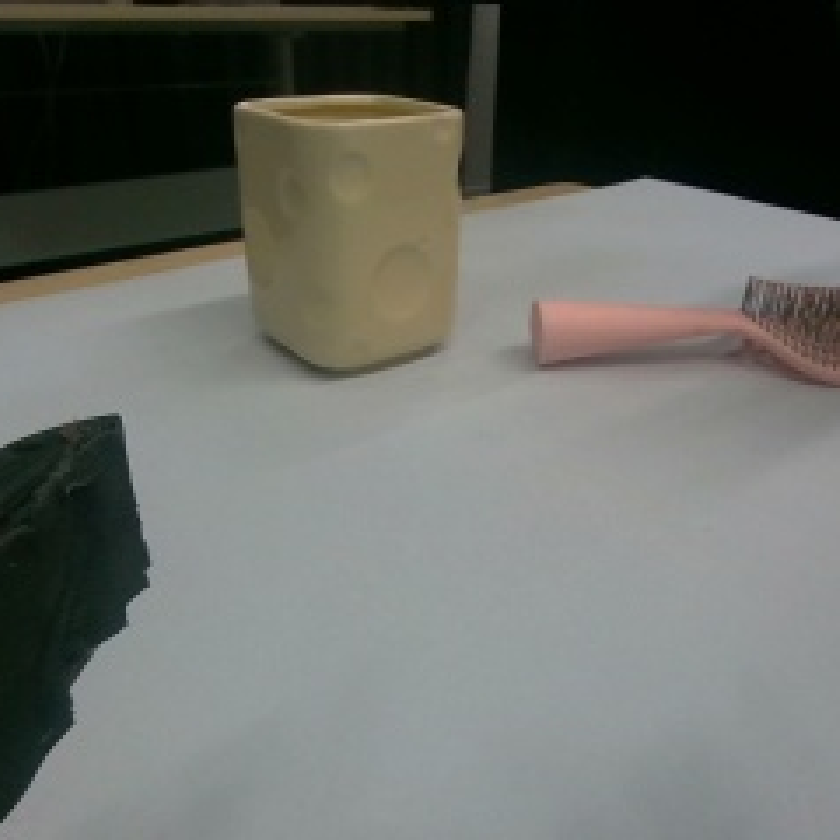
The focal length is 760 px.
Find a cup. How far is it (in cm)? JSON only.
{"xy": [351, 225], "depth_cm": 30.8}
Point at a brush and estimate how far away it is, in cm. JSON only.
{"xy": [778, 327], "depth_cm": 36.2}
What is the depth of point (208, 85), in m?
1.763
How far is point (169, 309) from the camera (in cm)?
40.7
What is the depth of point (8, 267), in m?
1.615
